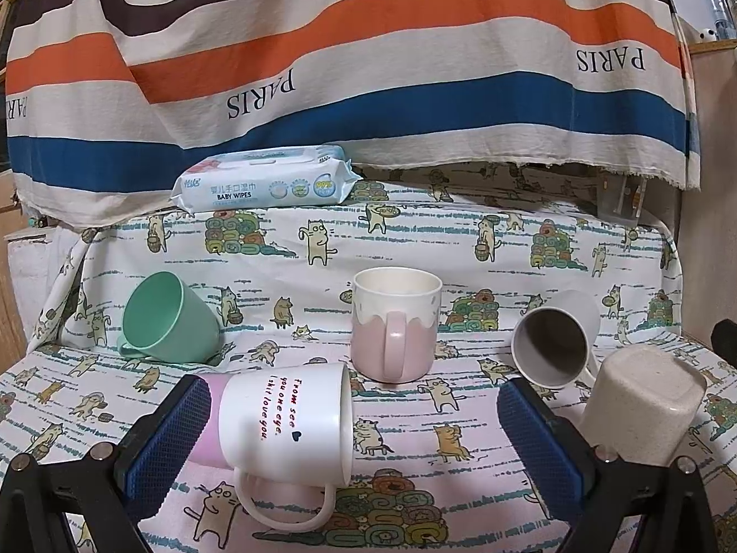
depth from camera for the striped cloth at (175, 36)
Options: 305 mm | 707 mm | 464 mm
305 mm
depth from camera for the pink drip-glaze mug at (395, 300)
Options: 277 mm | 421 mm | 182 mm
277 mm
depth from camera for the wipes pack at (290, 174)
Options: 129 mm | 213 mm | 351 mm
351 mm
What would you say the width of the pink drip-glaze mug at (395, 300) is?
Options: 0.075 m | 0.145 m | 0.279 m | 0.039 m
0.075 m
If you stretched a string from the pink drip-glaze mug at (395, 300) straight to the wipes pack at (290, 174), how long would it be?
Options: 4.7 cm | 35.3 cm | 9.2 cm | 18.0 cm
18.0 cm
